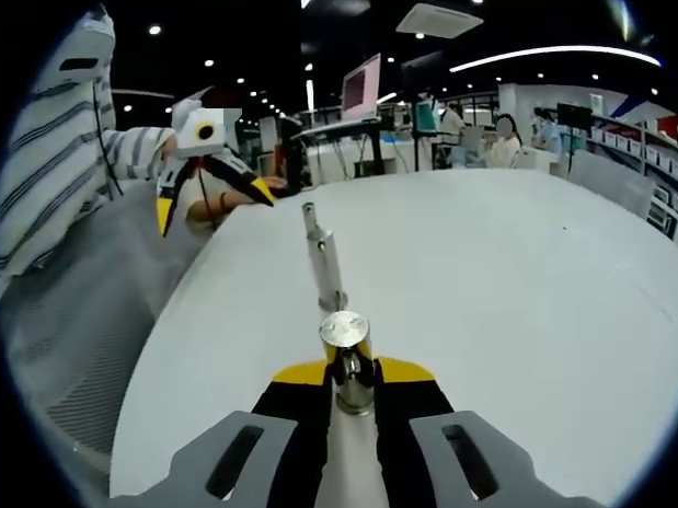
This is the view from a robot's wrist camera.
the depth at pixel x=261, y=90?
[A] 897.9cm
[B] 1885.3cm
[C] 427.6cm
C
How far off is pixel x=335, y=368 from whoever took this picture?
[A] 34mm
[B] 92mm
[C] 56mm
B
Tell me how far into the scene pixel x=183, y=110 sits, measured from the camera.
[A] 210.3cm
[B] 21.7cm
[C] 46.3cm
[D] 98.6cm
B
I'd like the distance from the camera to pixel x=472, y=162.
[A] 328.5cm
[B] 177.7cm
B
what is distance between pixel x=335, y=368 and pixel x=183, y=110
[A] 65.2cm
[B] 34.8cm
B
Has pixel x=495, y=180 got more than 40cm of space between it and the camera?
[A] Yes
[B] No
A
